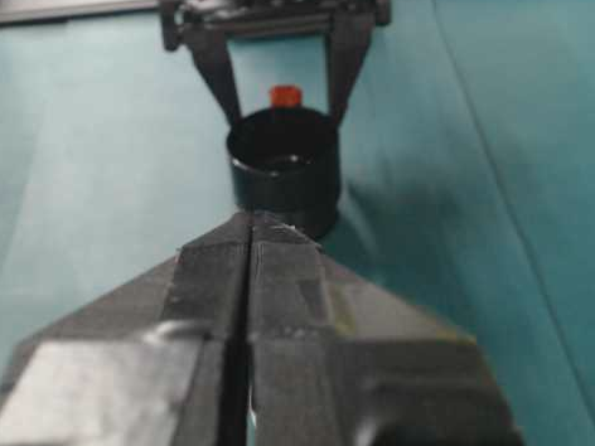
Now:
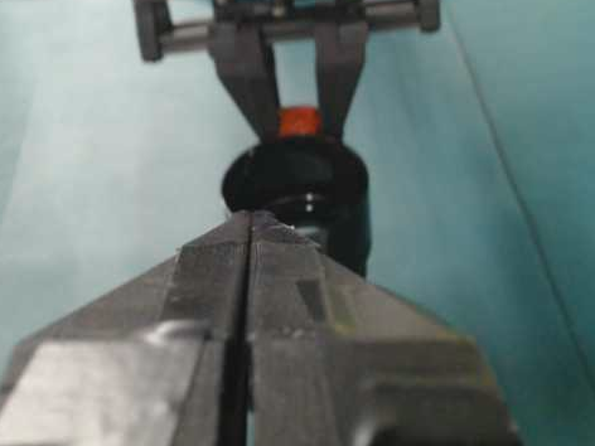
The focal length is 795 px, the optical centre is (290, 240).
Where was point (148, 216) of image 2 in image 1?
[151, 251]
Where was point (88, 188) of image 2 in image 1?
[93, 223]
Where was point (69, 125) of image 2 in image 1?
[74, 161]
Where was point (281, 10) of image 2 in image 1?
moved
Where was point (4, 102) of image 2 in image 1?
[10, 138]
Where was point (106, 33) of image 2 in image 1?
[111, 71]
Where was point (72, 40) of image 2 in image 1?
[78, 78]
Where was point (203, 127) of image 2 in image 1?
[206, 164]
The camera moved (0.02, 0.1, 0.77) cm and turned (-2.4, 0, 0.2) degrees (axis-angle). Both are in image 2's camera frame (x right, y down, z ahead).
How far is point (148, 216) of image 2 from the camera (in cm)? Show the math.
Match in image 1: (151, 251)
Lens distortion: small
Without the rotation = (151, 251) rotated by (2.4, 0, -0.2) degrees = (151, 218)
Parallax in x = 151 − 148 = 3 px, too small to triangulate
Estimated depth ≈ 51.6 cm
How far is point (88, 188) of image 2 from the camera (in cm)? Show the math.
Match in image 1: (93, 223)
Lens distortion: small
Without the rotation = (93, 223) rotated by (2.4, 0, -0.2) degrees = (93, 190)
Parallax in x = 93 − 88 = 5 px, too small to triangulate
Estimated depth ≈ 54.2 cm
